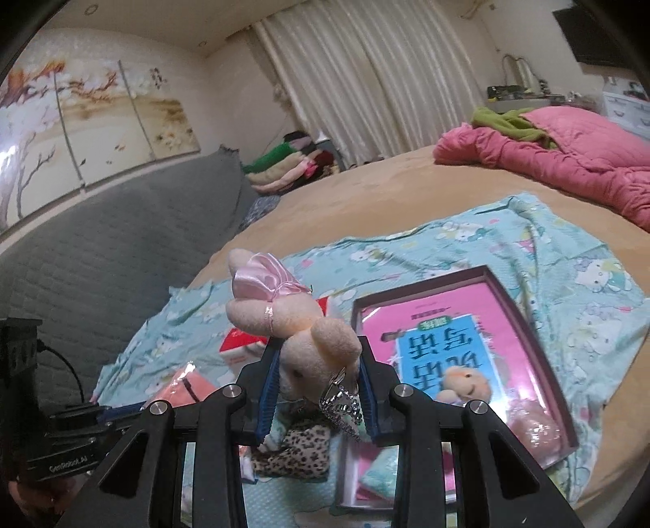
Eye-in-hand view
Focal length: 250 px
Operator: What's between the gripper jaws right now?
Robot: a pink plush toy with a satin bow
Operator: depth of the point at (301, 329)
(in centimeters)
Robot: 10 cm.
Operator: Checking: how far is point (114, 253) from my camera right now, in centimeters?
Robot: 69 cm.
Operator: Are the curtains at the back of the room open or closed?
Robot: The curtains are drawn closed.
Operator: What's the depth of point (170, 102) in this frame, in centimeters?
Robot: 136 cm.
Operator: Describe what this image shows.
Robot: A two-jawed gripper is over a bed with a patterned light blue cloth, a pink framed item and assorted small things, with curtains and a pink quilt further back.
